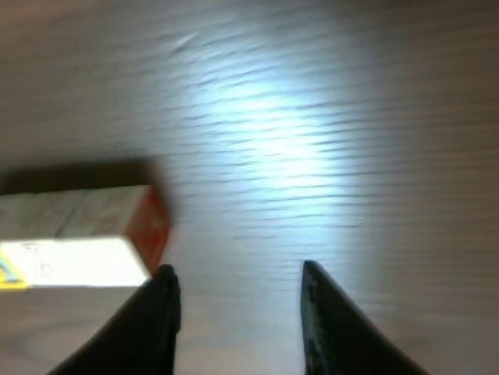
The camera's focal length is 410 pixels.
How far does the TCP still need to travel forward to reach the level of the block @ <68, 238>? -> 5.7 cm
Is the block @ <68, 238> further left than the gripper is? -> yes
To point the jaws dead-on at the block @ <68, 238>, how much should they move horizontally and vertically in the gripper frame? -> left by 6.4 cm, down by 2.7 cm
